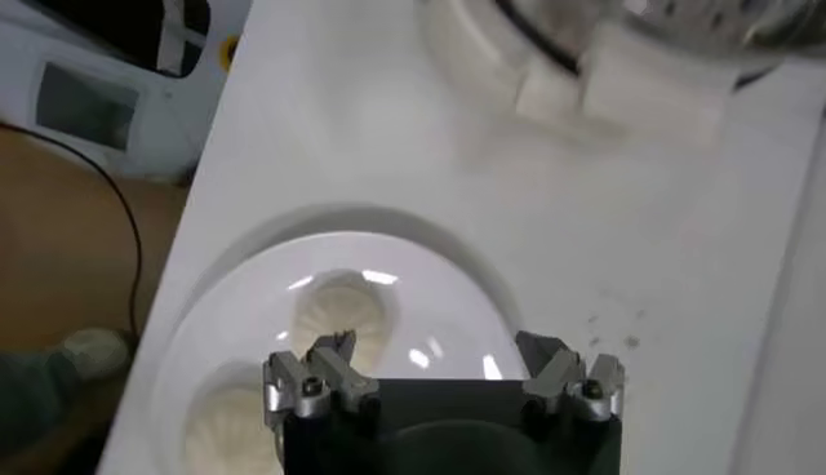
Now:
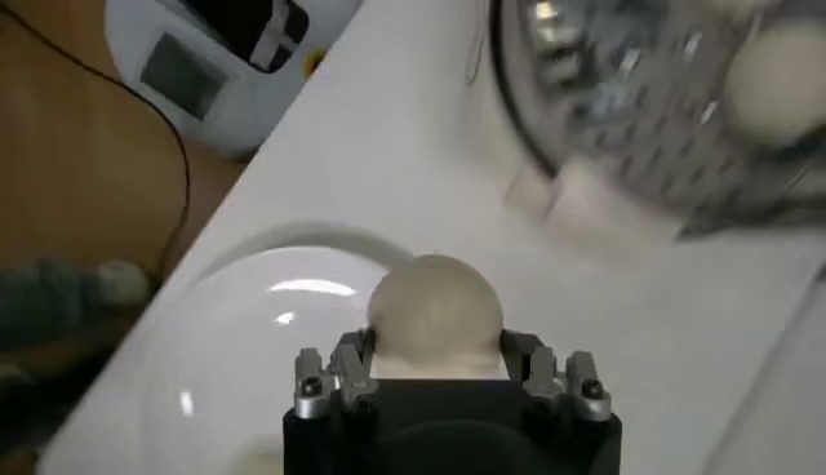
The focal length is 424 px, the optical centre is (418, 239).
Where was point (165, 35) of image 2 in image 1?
[50, 65]
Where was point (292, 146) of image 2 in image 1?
[243, 129]
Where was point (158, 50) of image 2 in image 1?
[45, 85]
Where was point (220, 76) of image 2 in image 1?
[128, 97]
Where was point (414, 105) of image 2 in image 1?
[369, 43]
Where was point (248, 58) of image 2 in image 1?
[154, 66]
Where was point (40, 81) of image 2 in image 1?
out of view
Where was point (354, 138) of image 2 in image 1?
[312, 100]
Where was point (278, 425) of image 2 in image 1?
hidden
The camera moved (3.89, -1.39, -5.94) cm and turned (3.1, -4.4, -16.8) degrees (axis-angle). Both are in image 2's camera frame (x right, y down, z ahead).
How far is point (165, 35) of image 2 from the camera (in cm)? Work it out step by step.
Match in image 1: (50, 65)
Lens distortion: small
Corrected for the turn = (50, 65) rotated by (-3.1, 4.4, 16.8) degrees = (167, 14)
Shift in y = 14 - 35 = -21 px
Pixels from centre = 14 - 239 = -225 px
Depth = (focal length * move down - pixels from centre * move ahead) / shift = (424 * (-1.39) - (-225) * (-5.94)) / (-21) = (-589.36 - 1336.5) / (-21) = -1925.86 / (-21) = 91.7 cm
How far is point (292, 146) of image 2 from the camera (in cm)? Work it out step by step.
Match in image 1: (243, 129)
Lens distortion: small
Corrected for the turn = (243, 129) rotated by (-3.1, 4.4, 16.8) degrees = (316, 116)
Shift in y = 116 - 146 = -30 px
Pixels from centre = 116 - 239 = -123 px
Depth = (focal length * move down - pixels from centre * move ahead) / shift = (424 * (-1.39) - (-123) * (-5.94)) / (-30) = (-589.36 - 730.62) / (-30) = -1319.98 / (-30) = 44.0 cm
